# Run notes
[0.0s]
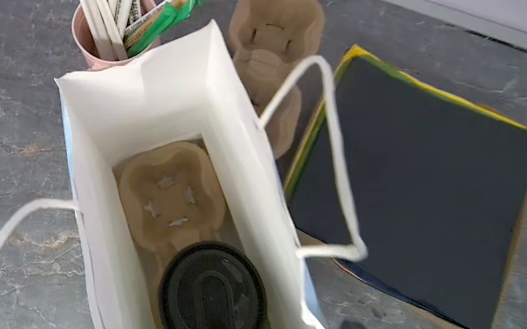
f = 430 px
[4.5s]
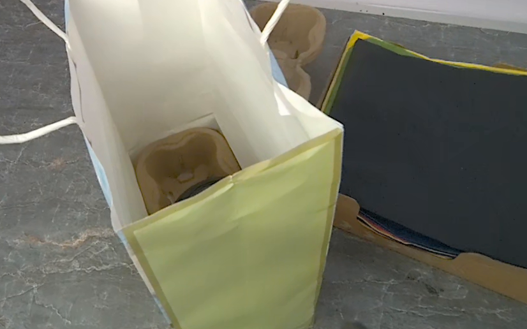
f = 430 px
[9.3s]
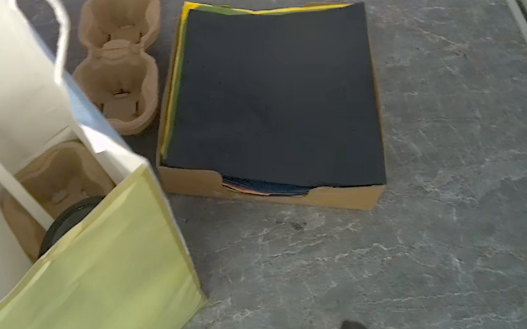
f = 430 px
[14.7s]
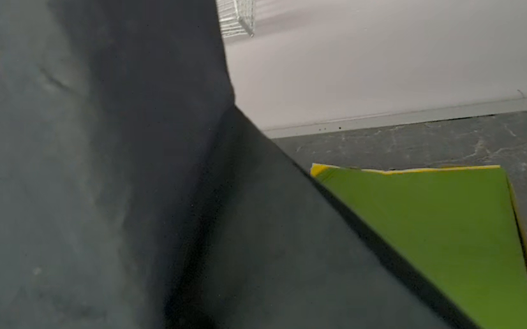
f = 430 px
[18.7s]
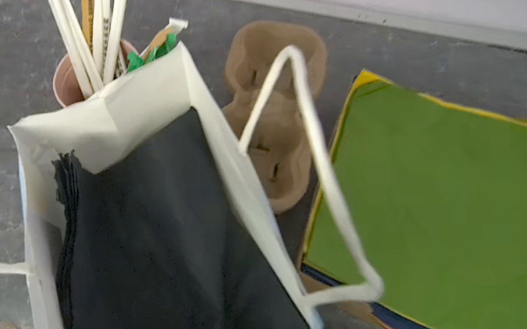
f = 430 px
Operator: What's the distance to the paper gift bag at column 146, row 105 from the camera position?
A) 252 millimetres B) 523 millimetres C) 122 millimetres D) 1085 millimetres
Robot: A
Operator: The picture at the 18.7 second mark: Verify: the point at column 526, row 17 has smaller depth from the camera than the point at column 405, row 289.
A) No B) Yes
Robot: A
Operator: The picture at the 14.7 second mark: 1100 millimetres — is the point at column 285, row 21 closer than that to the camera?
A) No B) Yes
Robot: B
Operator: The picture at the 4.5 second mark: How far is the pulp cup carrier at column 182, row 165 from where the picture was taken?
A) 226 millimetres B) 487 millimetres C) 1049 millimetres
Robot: B
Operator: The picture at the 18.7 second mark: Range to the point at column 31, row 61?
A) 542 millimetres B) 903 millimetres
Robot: A
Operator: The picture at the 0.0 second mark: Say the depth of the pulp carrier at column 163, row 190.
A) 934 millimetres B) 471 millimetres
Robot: B
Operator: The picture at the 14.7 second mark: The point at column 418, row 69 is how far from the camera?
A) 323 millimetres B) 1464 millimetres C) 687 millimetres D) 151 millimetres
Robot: C
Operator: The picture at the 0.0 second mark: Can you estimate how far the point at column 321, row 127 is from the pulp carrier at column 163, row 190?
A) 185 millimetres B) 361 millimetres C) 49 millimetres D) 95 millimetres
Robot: A
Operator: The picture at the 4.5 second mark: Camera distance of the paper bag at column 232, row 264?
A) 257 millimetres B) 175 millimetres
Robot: A
